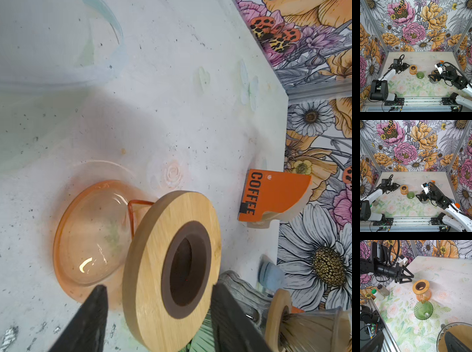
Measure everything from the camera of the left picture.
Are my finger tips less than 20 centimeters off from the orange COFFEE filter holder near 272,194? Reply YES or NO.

NO

